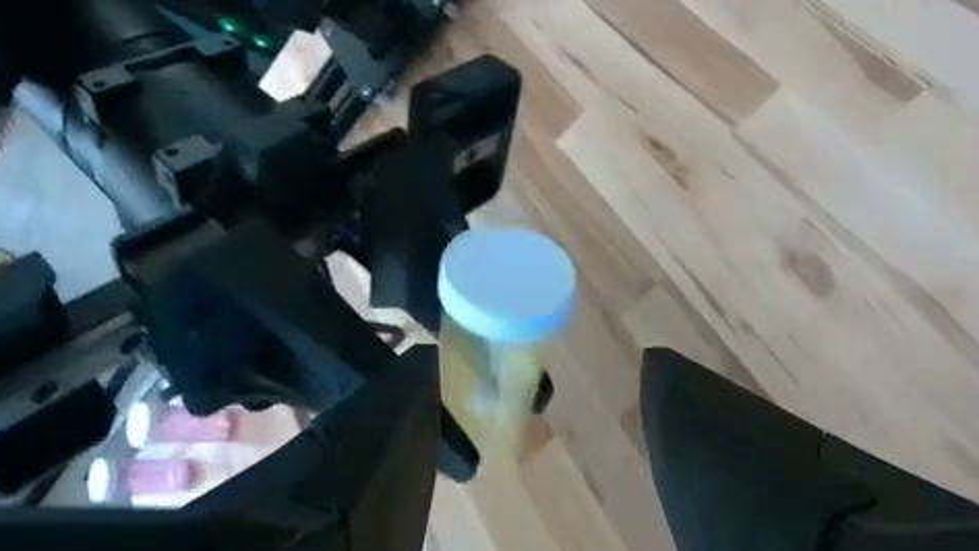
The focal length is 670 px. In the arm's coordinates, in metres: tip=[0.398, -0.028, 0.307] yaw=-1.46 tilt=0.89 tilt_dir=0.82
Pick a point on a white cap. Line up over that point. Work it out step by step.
White cap: at (510, 278)
Where the gripper would land: (900, 431)
Offset right in the picture ≈ -0.015 m
Offset up in the picture ≈ 0.022 m
Picture right, in the arm's axes = (cos(yaw), sin(yaw)) = (cos(-1.46), sin(-1.46)) = (0.111, -0.994)
Picture up, in the arm's axes = (-sin(yaw), cos(yaw)) = (0.994, 0.111)
Move = offset right · picture right + offset up · picture up = -0.015 · (0.111, -0.994) + 0.022 · (0.994, 0.111) = (0.020, 0.017) m
Goal = tip + move = (0.398, -0.028) + (0.020, 0.017) = (0.418, -0.011) m
Length of the move = √(0.020² + 0.017²) = 0.026 m
Lined up before the move (within 0.02 m)? 0.026 ≥ 0.02, so no
